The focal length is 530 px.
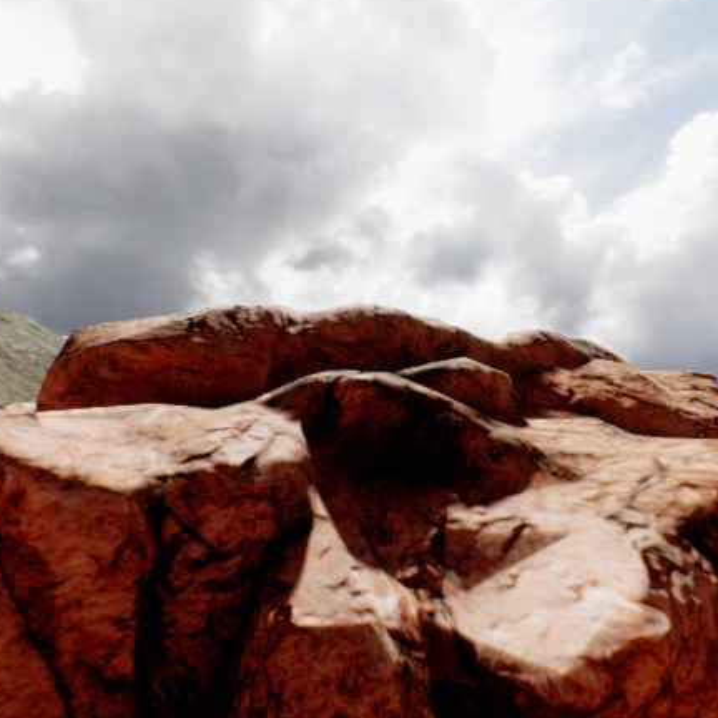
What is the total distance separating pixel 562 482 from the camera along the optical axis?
19.9 m

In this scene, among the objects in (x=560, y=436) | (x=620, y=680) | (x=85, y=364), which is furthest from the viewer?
(x=85, y=364)

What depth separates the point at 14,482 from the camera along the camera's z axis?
14938mm

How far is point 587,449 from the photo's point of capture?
22.1m

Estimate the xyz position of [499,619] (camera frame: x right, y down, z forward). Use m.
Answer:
(3.69, 6.62, 14.34)

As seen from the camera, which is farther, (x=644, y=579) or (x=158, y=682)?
(x=158, y=682)

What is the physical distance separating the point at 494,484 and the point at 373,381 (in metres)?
6.01

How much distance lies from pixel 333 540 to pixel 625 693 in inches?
311

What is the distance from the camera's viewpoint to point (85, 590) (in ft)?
49.0

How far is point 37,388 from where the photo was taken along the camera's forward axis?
69.3 m

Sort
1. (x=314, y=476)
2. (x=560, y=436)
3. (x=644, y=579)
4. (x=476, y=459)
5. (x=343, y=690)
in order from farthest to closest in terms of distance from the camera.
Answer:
1. (x=560, y=436)
2. (x=476, y=459)
3. (x=314, y=476)
4. (x=644, y=579)
5. (x=343, y=690)

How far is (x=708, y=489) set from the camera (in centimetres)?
1710

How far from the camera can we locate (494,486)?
19554 mm

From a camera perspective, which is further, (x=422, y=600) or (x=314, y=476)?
(x=314, y=476)

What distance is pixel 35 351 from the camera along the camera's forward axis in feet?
266

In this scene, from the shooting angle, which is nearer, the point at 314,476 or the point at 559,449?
the point at 314,476

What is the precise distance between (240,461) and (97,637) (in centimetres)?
543

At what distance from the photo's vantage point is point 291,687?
1302 centimetres

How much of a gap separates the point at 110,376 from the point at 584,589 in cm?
2124

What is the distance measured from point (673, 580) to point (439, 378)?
1256 cm

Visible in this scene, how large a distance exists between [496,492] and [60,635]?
43.3ft

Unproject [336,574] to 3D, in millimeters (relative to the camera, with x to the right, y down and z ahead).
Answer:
(-496, 5539, 14776)

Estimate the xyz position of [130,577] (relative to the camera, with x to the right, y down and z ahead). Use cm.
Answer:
(-592, 565, 1538)
